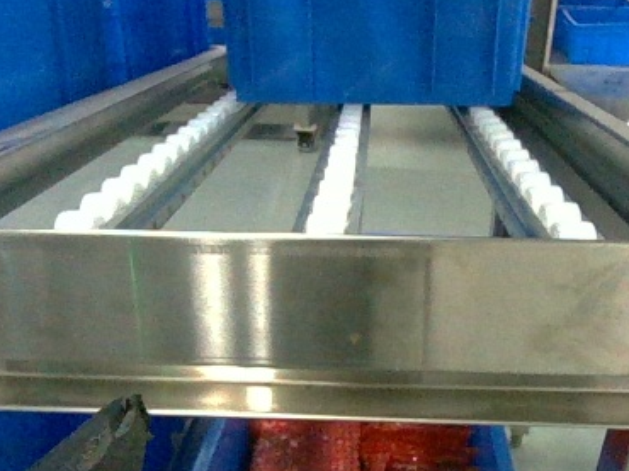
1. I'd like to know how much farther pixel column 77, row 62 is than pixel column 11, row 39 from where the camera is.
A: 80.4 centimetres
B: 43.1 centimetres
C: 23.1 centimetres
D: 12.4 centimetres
D
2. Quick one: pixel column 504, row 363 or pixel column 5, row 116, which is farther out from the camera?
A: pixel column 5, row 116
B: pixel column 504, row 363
A
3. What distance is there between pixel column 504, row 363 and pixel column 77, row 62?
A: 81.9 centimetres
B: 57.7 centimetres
B
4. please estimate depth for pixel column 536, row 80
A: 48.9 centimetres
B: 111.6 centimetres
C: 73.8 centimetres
C
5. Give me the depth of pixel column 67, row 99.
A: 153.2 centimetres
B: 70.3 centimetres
B
